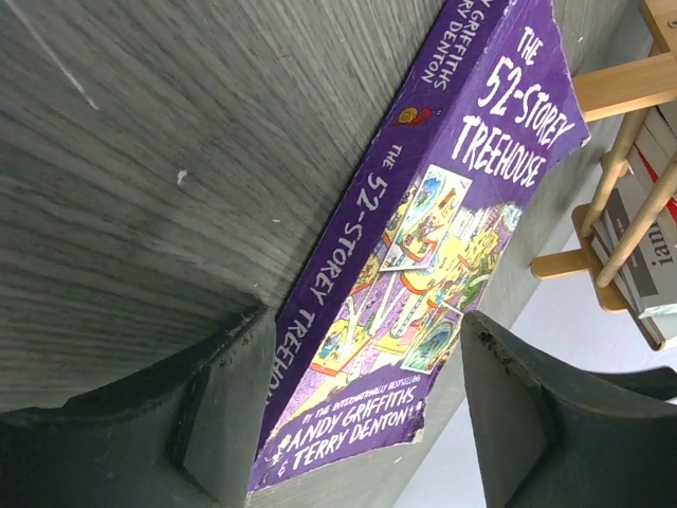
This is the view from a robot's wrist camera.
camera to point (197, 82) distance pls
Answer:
approximately 9.1 centimetres
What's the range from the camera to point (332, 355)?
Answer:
approximately 15.8 centimetres
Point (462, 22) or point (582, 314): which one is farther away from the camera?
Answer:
point (582, 314)
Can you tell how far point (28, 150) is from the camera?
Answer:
approximately 7.5 centimetres
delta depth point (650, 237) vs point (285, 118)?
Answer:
approximately 36.0 centimetres
